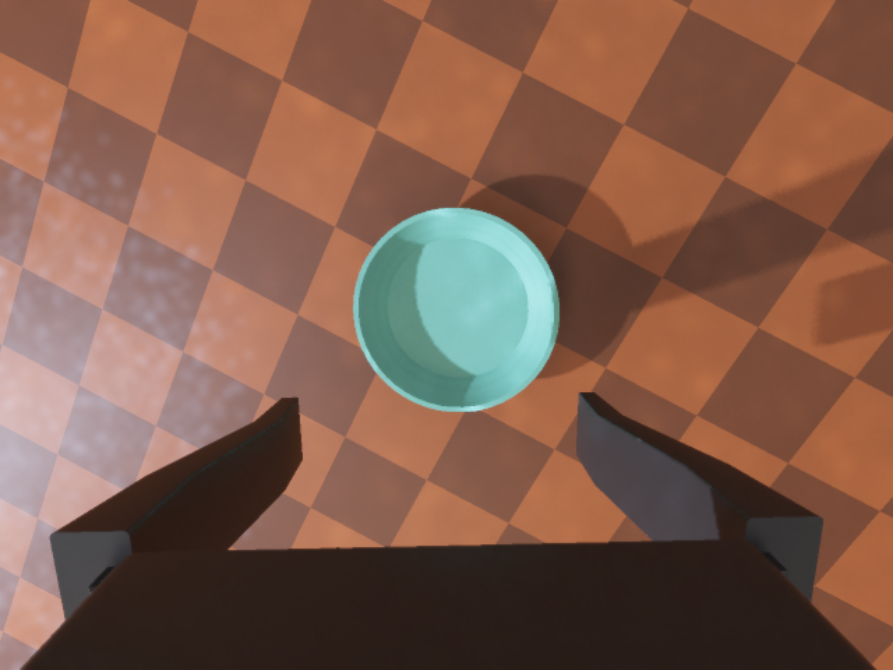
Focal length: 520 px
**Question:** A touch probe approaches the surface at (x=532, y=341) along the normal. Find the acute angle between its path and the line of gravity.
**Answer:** ~46 deg

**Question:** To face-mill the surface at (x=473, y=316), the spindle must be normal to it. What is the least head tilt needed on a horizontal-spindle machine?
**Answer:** ~90 deg

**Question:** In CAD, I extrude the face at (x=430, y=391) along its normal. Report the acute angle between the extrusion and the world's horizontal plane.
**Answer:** ~41 deg

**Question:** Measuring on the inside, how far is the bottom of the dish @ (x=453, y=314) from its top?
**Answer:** ~1.0 cm

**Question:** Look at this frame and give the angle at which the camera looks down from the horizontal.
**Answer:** ~75 deg

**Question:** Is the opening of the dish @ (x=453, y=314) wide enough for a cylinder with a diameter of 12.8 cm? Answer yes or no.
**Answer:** no

